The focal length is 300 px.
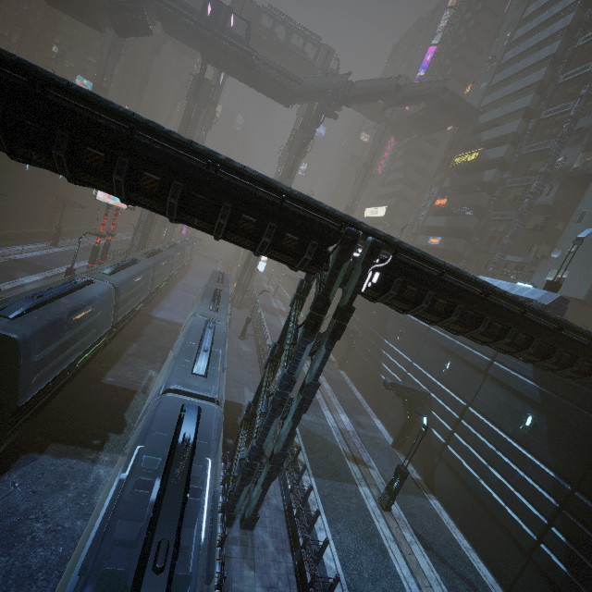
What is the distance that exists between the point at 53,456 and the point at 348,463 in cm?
1490

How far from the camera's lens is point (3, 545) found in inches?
361

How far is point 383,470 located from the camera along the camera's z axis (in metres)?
18.8

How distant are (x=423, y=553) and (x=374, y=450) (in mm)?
6785

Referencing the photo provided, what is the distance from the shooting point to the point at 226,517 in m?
11.2

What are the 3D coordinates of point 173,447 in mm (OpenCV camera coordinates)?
(-3007, 3710, 7262)

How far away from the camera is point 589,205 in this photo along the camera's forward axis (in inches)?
1089

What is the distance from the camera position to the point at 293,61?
53.9 meters

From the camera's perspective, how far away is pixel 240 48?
3581 cm

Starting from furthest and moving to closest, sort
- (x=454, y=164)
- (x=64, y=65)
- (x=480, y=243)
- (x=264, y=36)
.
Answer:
1. (x=64, y=65)
2. (x=264, y=36)
3. (x=454, y=164)
4. (x=480, y=243)

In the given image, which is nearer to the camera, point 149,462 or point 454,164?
point 149,462

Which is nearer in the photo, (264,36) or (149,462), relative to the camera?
(149,462)

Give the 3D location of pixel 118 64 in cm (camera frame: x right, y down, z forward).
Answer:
(-3740, -4893, 6250)

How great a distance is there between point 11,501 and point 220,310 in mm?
14542

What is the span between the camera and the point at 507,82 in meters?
39.7

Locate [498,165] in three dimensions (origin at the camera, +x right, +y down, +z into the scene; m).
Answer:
(24.65, -15.96, 36.09)

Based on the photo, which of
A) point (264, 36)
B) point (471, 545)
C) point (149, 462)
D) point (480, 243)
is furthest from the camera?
point (264, 36)

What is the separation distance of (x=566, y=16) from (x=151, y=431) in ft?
188

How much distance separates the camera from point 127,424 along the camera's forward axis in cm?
1557

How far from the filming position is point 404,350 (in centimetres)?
2564

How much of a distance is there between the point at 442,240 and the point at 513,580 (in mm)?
35059

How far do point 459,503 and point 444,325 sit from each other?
13.0m

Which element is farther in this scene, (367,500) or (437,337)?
(437,337)
